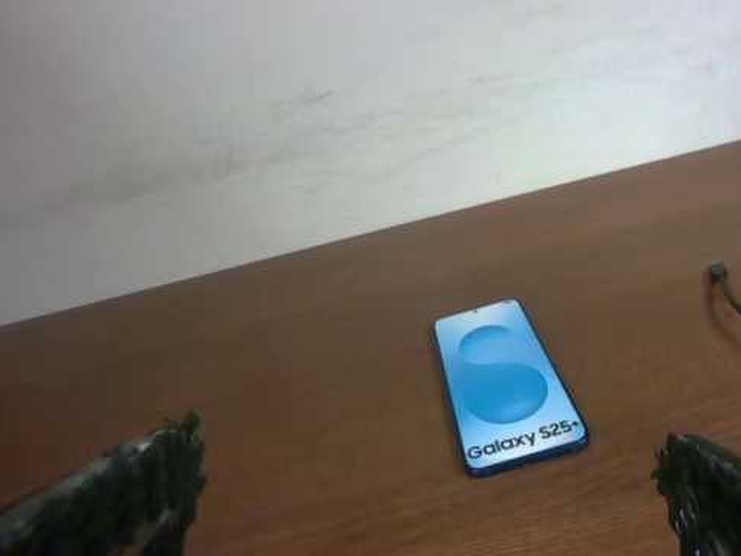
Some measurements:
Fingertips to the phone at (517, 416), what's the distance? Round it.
About 24 cm
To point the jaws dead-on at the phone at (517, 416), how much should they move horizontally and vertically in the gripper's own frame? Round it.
Right 5 cm, down 15 cm
